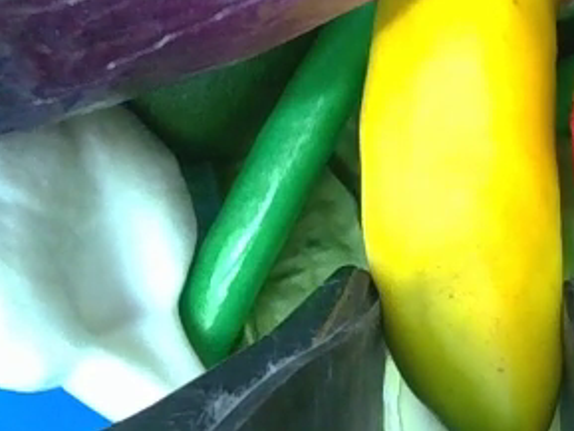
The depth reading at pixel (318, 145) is 19.3 cm.
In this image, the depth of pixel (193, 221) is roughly 20.0 cm.
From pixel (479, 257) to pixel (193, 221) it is 8.9 cm.
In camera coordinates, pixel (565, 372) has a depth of 13.2 cm.
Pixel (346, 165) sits 21.0 cm from the camera.
